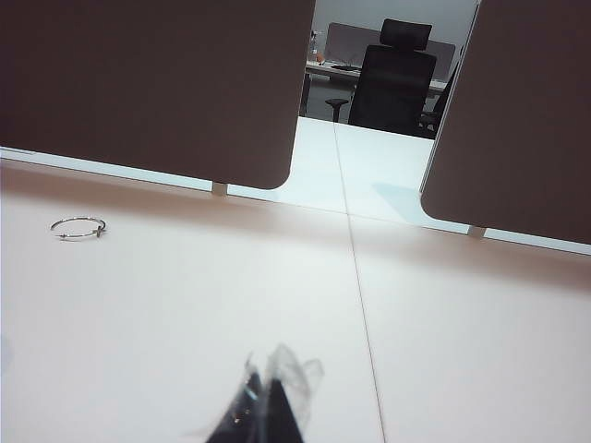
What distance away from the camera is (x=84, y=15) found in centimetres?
54.0

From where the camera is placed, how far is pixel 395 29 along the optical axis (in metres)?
3.065

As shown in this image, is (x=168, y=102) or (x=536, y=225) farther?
(x=536, y=225)

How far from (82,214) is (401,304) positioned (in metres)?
0.402

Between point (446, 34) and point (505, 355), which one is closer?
point (505, 355)

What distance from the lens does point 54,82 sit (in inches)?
22.77

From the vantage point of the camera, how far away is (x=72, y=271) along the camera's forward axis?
41.7 centimetres

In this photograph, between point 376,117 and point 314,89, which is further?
point 314,89

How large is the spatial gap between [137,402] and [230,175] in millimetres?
395

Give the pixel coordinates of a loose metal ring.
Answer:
(78, 227)

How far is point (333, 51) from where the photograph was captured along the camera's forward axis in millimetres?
4189

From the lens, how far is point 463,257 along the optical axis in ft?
1.928

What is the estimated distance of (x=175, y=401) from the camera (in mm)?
298

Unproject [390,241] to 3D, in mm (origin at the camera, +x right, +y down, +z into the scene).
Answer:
(124, 27, 596)

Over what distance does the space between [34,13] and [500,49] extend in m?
0.601

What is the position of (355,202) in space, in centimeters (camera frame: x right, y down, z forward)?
(9.0, -3.4, 71.6)

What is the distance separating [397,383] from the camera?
0.347 meters

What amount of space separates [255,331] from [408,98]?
9.736ft
